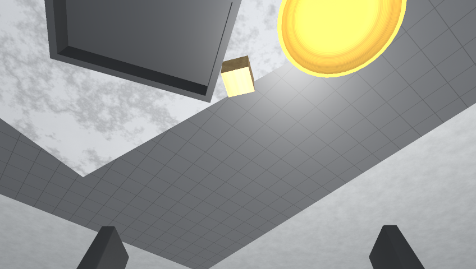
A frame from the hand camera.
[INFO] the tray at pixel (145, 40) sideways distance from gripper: 7.9 cm left
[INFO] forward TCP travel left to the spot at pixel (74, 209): 16.6 cm
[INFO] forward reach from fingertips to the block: 13.6 cm
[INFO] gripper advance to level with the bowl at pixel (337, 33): 15.4 cm
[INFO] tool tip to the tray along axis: 15.4 cm
